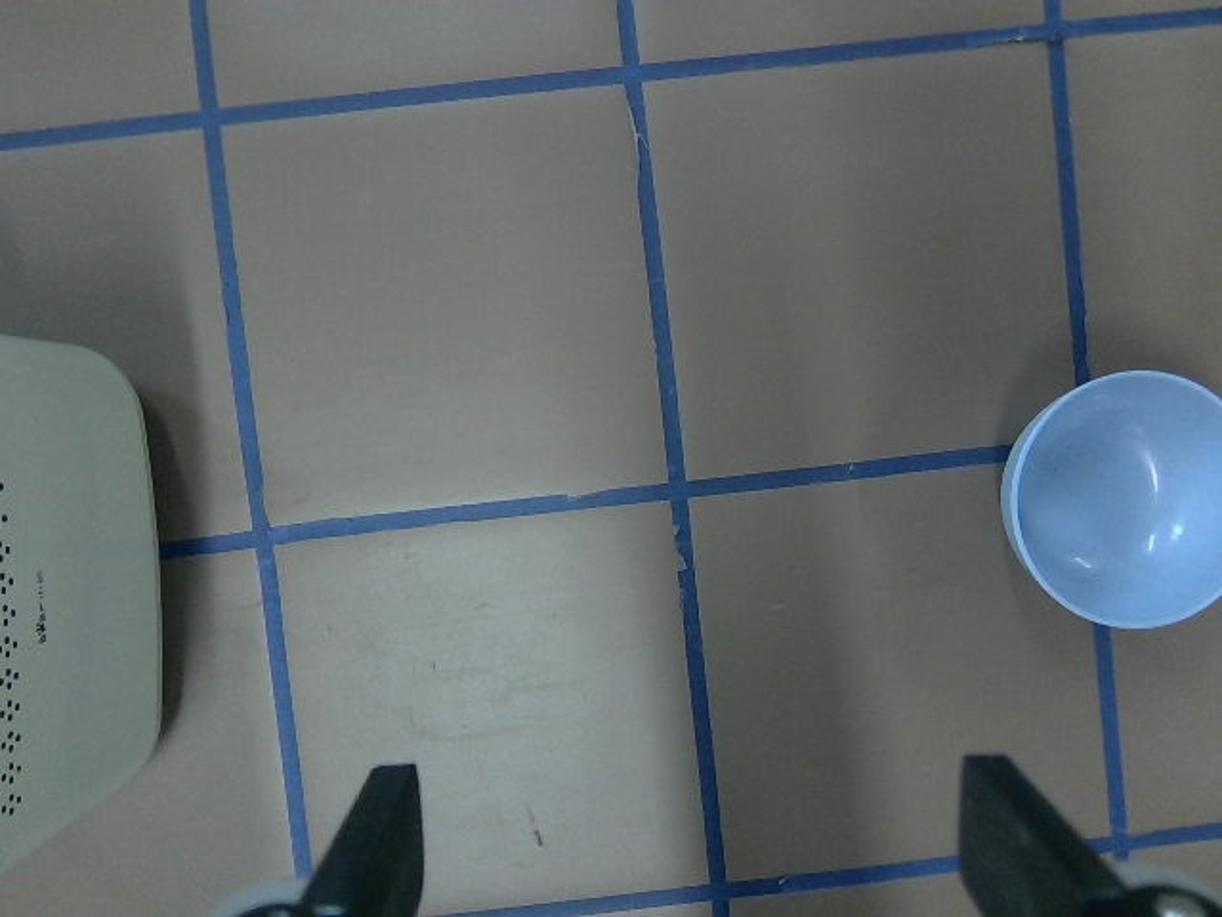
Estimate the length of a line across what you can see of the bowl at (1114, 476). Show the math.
Real size ≈ 13.4 cm
Edge pixels: (1111, 375), (1111, 625)
Size in the image = 625 - 375 = 250 px
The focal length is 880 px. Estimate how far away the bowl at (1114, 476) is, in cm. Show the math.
Depth = focal length · real size / size in the image = 880 · 13.4 / 250 = 47.2 cm
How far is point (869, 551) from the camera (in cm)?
51.9
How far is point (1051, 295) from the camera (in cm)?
51.5
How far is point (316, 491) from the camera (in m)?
0.514
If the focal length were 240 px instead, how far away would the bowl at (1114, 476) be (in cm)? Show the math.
Depth = focal length · real size / size in the image = 240 · 13.4 / 250 = 12.9 cm
